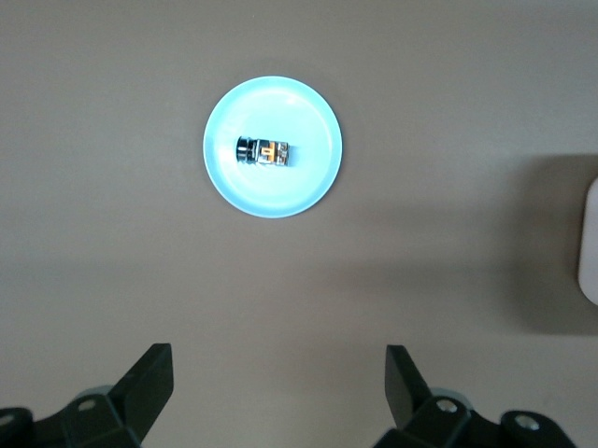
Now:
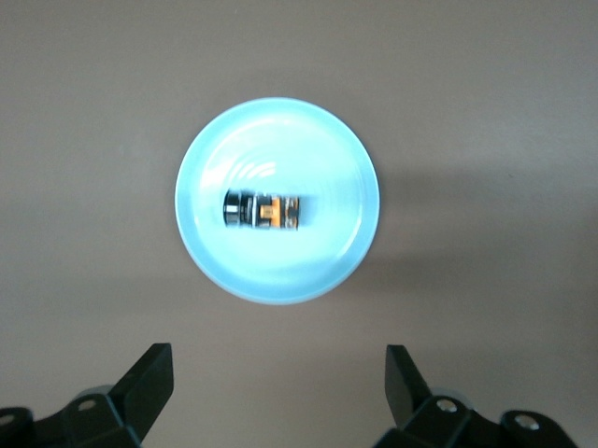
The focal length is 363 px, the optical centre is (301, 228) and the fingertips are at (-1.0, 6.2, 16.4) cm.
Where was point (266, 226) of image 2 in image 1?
[265, 161]
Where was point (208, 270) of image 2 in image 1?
[223, 192]
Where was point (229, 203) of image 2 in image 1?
[240, 145]
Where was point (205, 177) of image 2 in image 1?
[224, 129]
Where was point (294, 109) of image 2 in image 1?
[289, 84]
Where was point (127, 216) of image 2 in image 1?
[168, 153]
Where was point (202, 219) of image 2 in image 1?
[220, 157]
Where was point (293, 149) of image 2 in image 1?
[286, 113]
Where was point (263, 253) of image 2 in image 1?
[261, 183]
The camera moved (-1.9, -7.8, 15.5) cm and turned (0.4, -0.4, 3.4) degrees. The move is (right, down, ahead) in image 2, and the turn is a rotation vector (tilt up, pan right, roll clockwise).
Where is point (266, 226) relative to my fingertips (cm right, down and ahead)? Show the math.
Same point in image 1: (265, 161)
Lens distortion: small
With the camera's turn undone = (265, 161) rotated by (-0.4, 0.4, -3.4) degrees = (264, 166)
Shift in y = 166 - 226 = -60 px
Pixels from centre = 166 - 228 = -62 px
Depth = (focal length · move down - pixels from centre · move ahead) / shift = (363 · (-7.8) - (-62) · 15.5) / (-60) = (-2831.4 - (-961)) / (-60) = -1870.4 / (-60) = 31.2 cm
Right of the camera = (x - centre x) · depth / focal length = (266 - 301) · 31.2 / 363 = -3.0 cm
Down from the camera = (y - centre y) · depth / focal length = (226 - 228) · 31.2 / 363 = -0.2 cm
Offset = (right, down, depth) - fingertips = (-3.0, -0.2, 31.2) - (-1.0, 6.2, 16.4) = (-2.0, -6.4, 14.8) cm
Is that point where the fingertips would close? no
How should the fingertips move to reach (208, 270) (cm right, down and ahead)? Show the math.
Same point in image 1: (223, 192)
Lens distortion: small
With the camera's turn undone = (223, 192) rotated by (-0.4, 0.4, -3.4) degrees = (224, 199)
Shift in y = 199 - 270 = -71 px
Pixels from centre = 199 - 228 = -29 px
Depth = (focal length · move down - pixels from centre · move ahead) / shift = (363 · (-7.8) - (-29) · 15.5) / (-71) = (-2831.4 - (-449.5)) / (-71) = -2381.9 / (-71) = 33.5 cm
Right of the camera = (x - centre x) · depth / focal length = (208 - 301) · 33.5 / 363 = -8.6 cm
Down from the camera = (y - centre y) · depth / focal length = (270 - 228) · 33.5 / 363 = 3.9 cm
Offset = (right, down, depth) - fingertips = (-8.6, 3.9, 33.5) - (-1.0, 6.2, 16.4) = (-7.6, -2.3, 17.1) cm
Is that point where the fingertips would close? no
